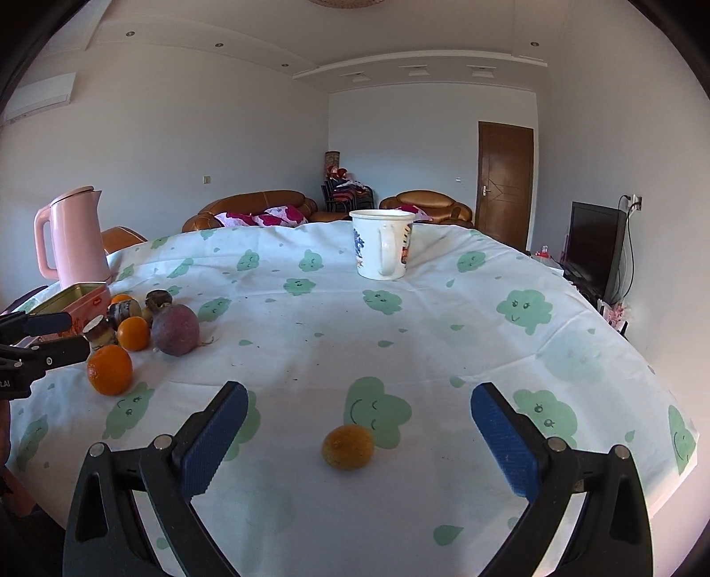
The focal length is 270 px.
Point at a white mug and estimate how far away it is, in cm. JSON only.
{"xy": [382, 249], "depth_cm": 34.3}
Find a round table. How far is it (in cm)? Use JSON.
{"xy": [443, 320], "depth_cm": 27.5}
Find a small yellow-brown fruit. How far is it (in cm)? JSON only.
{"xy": [347, 446], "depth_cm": 12.2}
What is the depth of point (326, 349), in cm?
23.4
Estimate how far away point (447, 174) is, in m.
3.706
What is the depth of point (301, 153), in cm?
376.0
